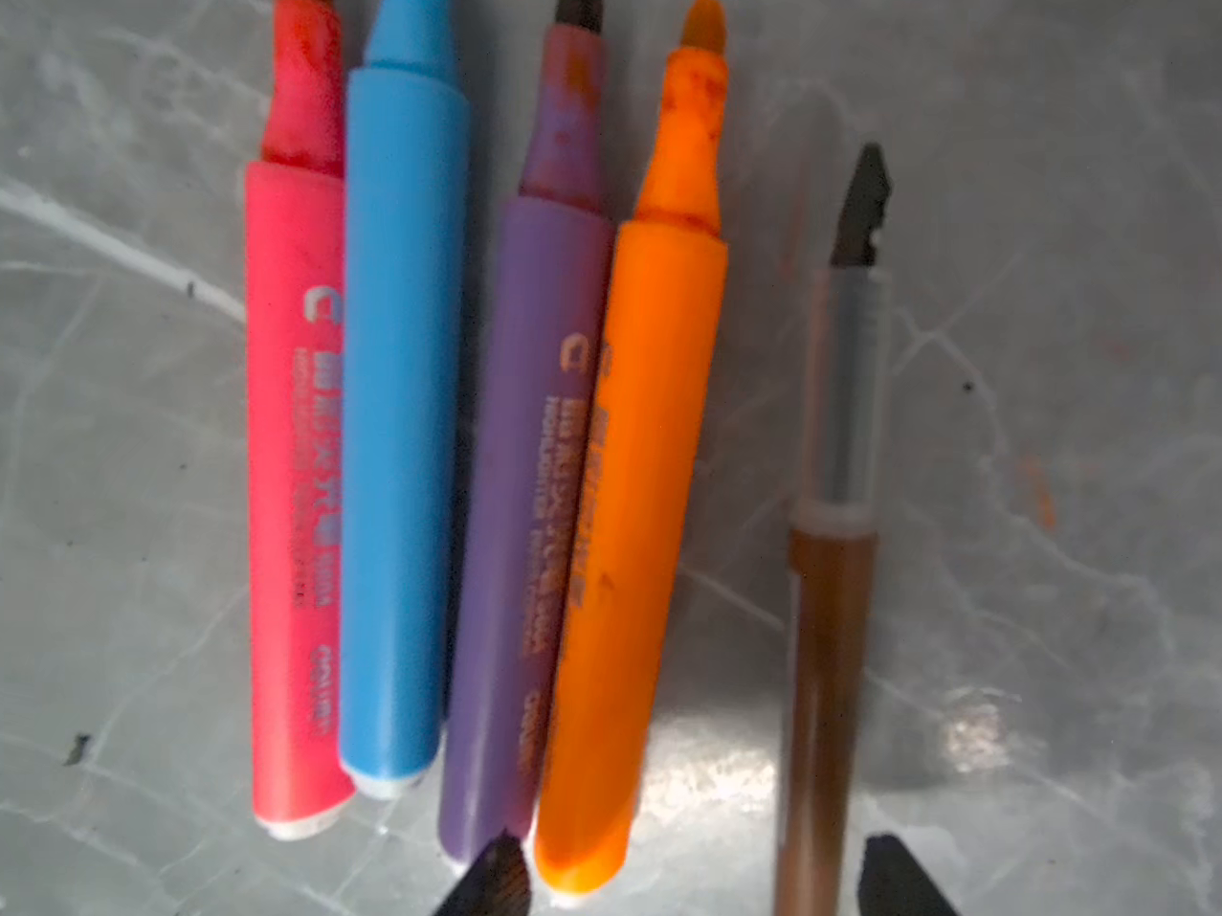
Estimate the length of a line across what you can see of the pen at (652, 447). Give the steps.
Actual size ≈ 1.5 cm
Edge pixels: (589, 438), (695, 453)
Size in pixels = √((695 - 589)² + (453 - 438)²) = 107 px
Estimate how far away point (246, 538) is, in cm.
11.1
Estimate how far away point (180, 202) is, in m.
0.100
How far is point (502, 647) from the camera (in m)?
0.095
